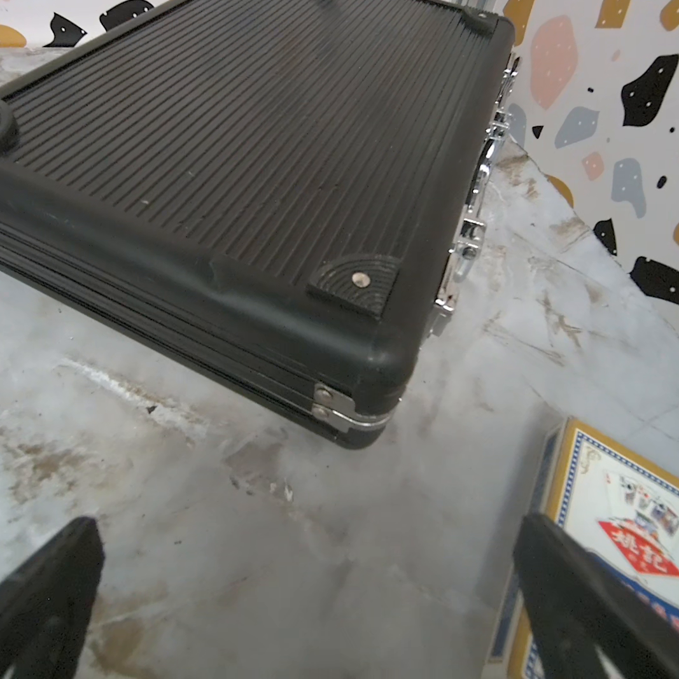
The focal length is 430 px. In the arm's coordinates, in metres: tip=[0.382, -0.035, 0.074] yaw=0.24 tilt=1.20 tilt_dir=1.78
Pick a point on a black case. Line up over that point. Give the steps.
Black case: at (224, 179)
Spot straight below the gripper: (296, 591)
Gap right in the picture ≈ -0.035 m
Gap up in the picture ≈ 0.110 m
Picture right, in the arm's axes = (cos(yaw), sin(yaw)) = (cos(0.24), sin(0.24)) = (0.971, 0.238)
Picture up, in the arm's axes = (-sin(yaw), cos(yaw)) = (-0.238, 0.971)
Move = gap right × picture right + gap up × picture up = -0.035 × (0.971, 0.238) + 0.110 × (-0.238, 0.971) = (-0.060, 0.098) m
Target = tip + move = (0.382, -0.035) + (-0.060, 0.098) = (0.322, 0.063) m
Length of the move = √((-0.060)² + 0.098²) = 0.115 m
Lined up before the move (within 0.02 m)? 0.115 ≥ 0.02, so no
